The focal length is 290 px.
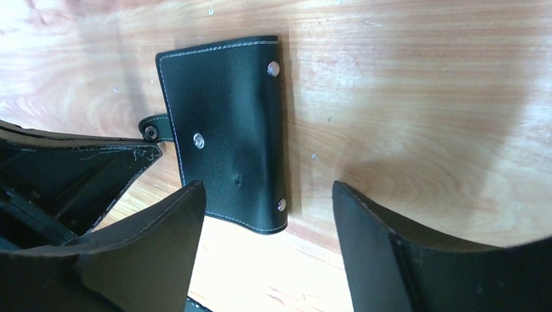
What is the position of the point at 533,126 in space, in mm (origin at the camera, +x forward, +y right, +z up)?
(102, 90, 10)

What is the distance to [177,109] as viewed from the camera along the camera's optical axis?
182mm

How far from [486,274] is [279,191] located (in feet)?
0.367

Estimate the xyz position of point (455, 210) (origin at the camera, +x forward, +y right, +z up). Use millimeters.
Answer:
(124, 77, -24)

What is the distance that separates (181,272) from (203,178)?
7.4 cm

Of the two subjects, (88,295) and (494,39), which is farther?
(494,39)

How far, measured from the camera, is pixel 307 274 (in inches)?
7.27

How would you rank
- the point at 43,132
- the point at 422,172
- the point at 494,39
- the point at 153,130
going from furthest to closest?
1. the point at 153,130
2. the point at 43,132
3. the point at 422,172
4. the point at 494,39

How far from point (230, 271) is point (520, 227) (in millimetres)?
187

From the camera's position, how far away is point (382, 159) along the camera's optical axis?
5.27 inches

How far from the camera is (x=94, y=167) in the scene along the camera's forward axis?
18.2cm

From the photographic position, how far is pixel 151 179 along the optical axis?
0.250 meters

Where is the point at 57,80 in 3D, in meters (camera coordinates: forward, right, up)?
(0.288, -0.224, 0.077)

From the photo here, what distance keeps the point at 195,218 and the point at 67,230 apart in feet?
0.283

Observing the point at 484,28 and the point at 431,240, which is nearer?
the point at 431,240

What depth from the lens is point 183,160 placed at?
0.639 ft

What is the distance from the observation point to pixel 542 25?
9.2cm

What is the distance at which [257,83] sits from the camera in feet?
0.466

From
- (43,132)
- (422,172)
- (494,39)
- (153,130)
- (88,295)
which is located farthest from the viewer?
(153,130)

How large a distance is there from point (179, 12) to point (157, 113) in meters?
0.076

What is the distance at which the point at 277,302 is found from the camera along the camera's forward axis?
210 millimetres

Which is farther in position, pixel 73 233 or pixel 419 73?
pixel 73 233
